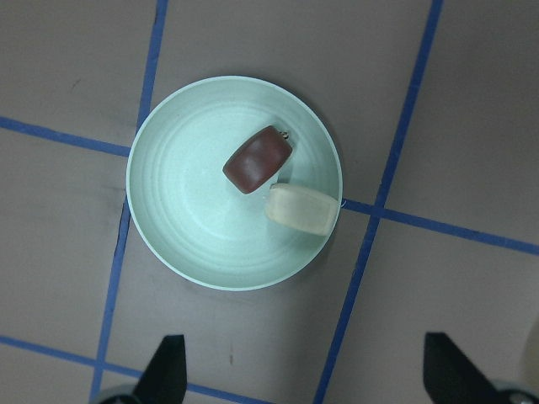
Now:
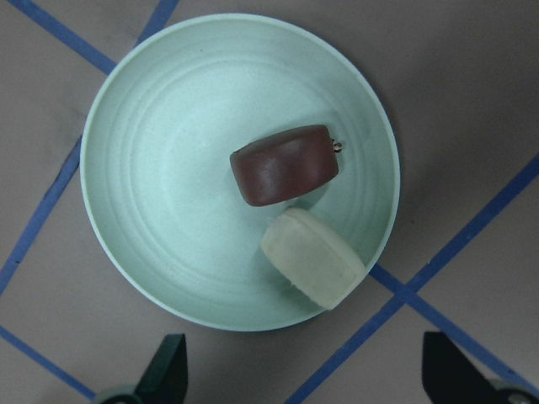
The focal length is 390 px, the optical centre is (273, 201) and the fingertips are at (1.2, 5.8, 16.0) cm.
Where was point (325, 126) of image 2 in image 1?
[271, 125]
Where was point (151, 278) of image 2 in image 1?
[207, 275]
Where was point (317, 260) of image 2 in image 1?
[303, 206]
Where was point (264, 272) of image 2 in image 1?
[279, 239]
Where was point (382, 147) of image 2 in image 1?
[311, 122]
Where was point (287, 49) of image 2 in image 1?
[228, 91]
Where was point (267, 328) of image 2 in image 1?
[296, 271]
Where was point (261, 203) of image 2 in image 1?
[253, 188]
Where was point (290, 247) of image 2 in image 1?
[283, 206]
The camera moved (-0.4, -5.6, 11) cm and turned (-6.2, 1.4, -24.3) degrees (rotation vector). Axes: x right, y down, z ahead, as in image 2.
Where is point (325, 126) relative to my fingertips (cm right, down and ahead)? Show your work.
Match in image 1: (271, 125)
Lens distortion: small
With the camera's turn undone = (271, 125) rotated by (6.2, -1.4, 24.3) degrees = (303, 86)
Shift in y = 86 - 126 = -40 px
Pixels from centre = 86 - 201 = -115 px
Depth = (focal length * move down - pixels from centre * move ahead) / shift = (390 * (-5.6) - (-115) * 11) / (-40) = (-2184 - (-1265)) / (-40) = -919 / (-40) = 23.0 cm
Right of the camera = (x - centre x) * depth / focal length = (325 - 273) * 23.0 / 390 = 3.1 cm
Down from the camera = (y - centre y) * depth / focal length = (126 - 201) * 23.0 / 390 = -4.4 cm
From the fingertips = (right, down, depth) - fingertips = (3.1, -4.4, 23.0) - (1.2, 5.8, 16.0) = (1.9, -10.2, 7.0) cm
Between the fingers? no
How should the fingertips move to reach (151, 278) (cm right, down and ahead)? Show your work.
Match in image 1: (207, 275)
Lens distortion: small
With the camera's turn undone = (207, 275) rotated by (6.2, -1.4, 24.3) degrees = (182, 198)
Shift in y = 198 - 278 = -80 px
Pixels from centre = 198 - 201 = -3 px
Depth = (focal length * move down - pixels from centre * move ahead) / shift = (390 * (-5.6) - (-3) * 11) / (-80) = (-2184 - (-33)) / (-80) = -2151 / (-80) = 26.9 cm
Right of the camera = (x - centre x) * depth / focal length = (151 - 273) * 26.9 / 390 = -8.4 cm
Down from the camera = (y - centre y) * depth / focal length = (278 - 201) * 26.9 / 390 = 5.3 cm
From the fingertips = (right, down, depth) - fingertips = (-8.4, 5.3, 26.9) - (1.2, 5.8, 16.0) = (-9.6, -0.5, 10.9) cm
Between the fingers? no
